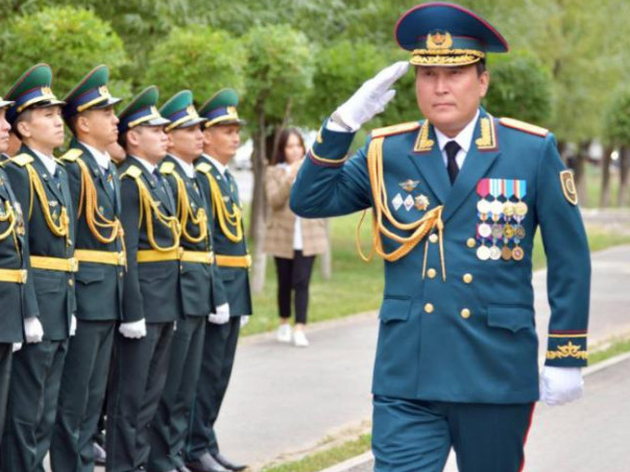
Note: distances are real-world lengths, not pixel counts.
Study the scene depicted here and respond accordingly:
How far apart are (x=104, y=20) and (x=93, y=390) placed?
13772mm

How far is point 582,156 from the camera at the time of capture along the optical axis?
77838 mm

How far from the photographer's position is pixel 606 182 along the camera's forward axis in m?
76.5

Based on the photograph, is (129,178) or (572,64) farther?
(572,64)

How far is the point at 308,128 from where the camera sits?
3703 centimetres

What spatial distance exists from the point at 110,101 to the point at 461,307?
194 inches

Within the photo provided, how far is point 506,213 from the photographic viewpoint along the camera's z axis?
918 cm

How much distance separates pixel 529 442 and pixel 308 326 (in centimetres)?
1012

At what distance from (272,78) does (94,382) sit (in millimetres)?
15941

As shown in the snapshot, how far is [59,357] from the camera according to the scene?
510 inches

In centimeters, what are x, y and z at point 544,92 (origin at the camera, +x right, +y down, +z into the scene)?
(378, -236, 4292)

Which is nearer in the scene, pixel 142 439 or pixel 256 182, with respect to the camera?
pixel 142 439

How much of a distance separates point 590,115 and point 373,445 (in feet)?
204

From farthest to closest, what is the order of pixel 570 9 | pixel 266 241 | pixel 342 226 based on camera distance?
pixel 570 9, pixel 342 226, pixel 266 241

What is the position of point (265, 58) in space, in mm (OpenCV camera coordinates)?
(-548, -1960, 28891)

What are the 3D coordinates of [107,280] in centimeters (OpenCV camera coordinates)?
(-106, 23, 1339)

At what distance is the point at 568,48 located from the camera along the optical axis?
69933 mm

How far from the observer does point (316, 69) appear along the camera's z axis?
32931 millimetres

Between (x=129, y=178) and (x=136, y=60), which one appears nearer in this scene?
(x=129, y=178)

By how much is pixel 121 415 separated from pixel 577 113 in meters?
57.8

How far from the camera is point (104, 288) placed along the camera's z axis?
1335 cm

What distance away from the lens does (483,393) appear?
29.5 feet

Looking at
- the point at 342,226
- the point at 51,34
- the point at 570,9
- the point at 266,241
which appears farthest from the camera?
the point at 570,9
